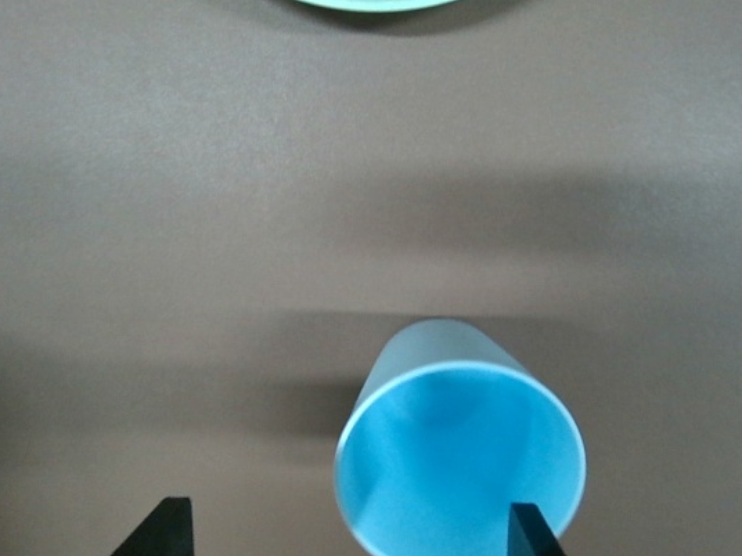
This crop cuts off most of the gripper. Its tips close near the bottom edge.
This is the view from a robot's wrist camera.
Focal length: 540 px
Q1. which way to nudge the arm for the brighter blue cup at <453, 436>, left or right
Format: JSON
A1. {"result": "right"}

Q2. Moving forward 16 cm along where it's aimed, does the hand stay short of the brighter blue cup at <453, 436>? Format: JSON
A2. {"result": false}

